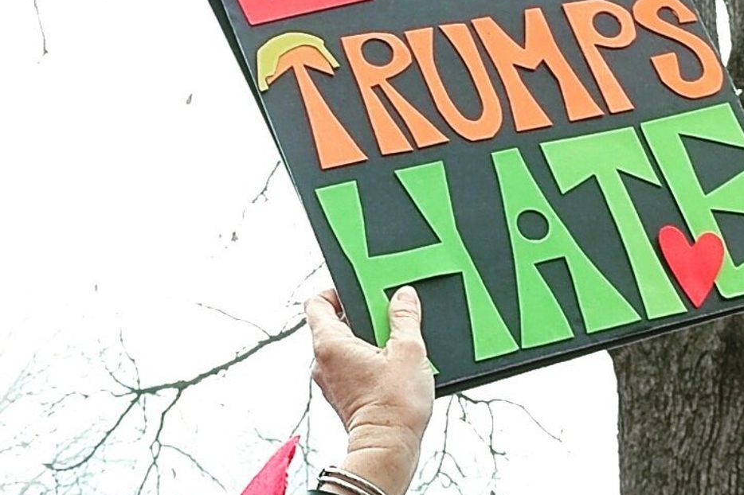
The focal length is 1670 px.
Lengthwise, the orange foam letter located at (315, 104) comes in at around 11cm.
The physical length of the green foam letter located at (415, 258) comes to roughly 18cm.
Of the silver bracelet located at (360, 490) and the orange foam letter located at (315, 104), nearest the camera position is the silver bracelet.
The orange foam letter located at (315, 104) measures 6cm across.
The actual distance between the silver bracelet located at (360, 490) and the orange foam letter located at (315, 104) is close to 35cm.
